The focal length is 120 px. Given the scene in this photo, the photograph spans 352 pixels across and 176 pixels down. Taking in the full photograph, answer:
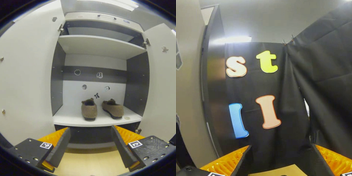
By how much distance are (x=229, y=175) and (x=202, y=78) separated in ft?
0.94

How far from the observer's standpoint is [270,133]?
0.93 m

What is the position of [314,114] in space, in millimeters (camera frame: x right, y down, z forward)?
(387, 231, 847)

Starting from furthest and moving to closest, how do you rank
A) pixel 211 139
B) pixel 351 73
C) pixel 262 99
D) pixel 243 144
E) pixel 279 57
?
pixel 279 57, pixel 262 99, pixel 243 144, pixel 351 73, pixel 211 139

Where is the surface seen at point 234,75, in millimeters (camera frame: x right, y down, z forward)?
(-266, -129, 1036)

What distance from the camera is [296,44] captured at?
43.21 inches

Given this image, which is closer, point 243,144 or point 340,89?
point 340,89

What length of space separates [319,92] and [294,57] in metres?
0.53

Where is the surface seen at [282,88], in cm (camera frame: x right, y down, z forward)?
(17.0, 0.3, 111.4)

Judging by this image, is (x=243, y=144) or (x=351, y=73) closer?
(x=351, y=73)

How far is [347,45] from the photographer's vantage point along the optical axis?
52.1 centimetres

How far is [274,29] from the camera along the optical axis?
163.1 cm

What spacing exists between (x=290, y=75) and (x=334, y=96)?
56.9 cm

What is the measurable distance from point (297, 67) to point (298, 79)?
0.14m

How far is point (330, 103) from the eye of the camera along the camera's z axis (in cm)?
68.9

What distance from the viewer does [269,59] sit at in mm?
1208

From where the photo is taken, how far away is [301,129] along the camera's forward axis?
0.92 meters

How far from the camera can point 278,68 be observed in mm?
1194

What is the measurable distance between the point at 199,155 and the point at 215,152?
0.07 metres

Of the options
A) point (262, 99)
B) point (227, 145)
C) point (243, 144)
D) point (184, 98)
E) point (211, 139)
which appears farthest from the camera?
point (262, 99)

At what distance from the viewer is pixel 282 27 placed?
1.63m

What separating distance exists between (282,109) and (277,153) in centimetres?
44.9

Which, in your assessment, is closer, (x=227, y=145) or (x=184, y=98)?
(x=184, y=98)
